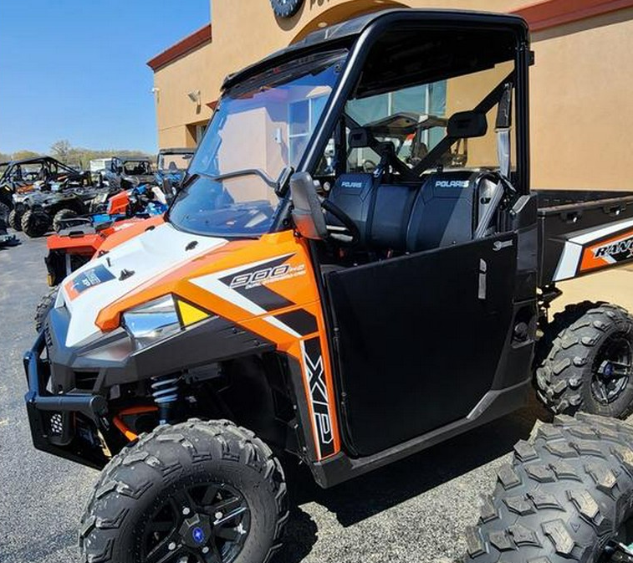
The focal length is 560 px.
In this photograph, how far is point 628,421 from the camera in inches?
141

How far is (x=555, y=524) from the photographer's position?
1636 mm

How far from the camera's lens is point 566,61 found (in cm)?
764

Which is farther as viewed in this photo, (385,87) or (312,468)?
(385,87)

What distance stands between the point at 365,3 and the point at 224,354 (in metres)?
11.4

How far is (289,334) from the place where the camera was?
7.23ft

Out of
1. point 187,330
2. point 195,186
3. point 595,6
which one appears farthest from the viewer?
point 595,6

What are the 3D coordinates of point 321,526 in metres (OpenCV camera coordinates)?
(0.02, 1.17, 2.67)

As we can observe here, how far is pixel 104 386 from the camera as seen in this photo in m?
2.06

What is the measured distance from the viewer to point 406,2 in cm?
1029

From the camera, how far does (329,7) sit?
12414 millimetres

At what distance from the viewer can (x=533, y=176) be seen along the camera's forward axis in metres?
8.45

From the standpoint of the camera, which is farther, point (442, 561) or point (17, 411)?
point (17, 411)

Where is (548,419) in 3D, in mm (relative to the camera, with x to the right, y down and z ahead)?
(1519, 905, 3613)

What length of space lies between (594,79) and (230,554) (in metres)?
7.58

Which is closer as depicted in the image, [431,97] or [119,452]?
[119,452]

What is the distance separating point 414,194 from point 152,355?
1863mm

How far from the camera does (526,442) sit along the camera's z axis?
1971 millimetres

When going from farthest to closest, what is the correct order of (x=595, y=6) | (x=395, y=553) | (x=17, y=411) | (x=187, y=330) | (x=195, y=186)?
(x=595, y=6)
(x=17, y=411)
(x=195, y=186)
(x=395, y=553)
(x=187, y=330)

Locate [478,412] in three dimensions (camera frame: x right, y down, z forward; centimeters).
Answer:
(82, 66, 279)

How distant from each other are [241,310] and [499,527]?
116 centimetres

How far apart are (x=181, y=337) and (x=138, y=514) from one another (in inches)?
25.0

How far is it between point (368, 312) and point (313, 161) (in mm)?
664
